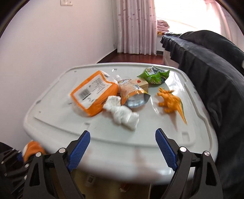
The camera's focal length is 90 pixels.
(1) Could you estimate how far the green wrapper near (154, 75) is from the camera? No need to be exact. Use a full sentence.
Solution: The depth of the green wrapper near (154, 75) is 0.26 m.
(2) Which is at less depth: the orange toy dinosaur near (170, 101) or the orange-and-white tissue pack near (91, 96)? Use a full sentence.
Solution: Weighing the orange toy dinosaur near (170, 101) against the orange-and-white tissue pack near (91, 96) for camera distance, the nearer is the orange toy dinosaur.
(3) How far does the camera sit from the torn foil snack pouch near (134, 96)? No need to be exact. Use a full sentence.
Solution: The distance between the camera and the torn foil snack pouch near (134, 96) comes out to 0.20 m.
(4) Which object, pixel (100, 173) or the crumpled white tissue near (122, 113), has more distance to the camera? Use a full sentence.
Solution: In this photo, of pixel (100, 173) and the crumpled white tissue near (122, 113), the more distant one is the crumpled white tissue near (122, 113).
(5) farther from camera: pixel (44, 109) than pixel (115, 65)?
Solution: Nope
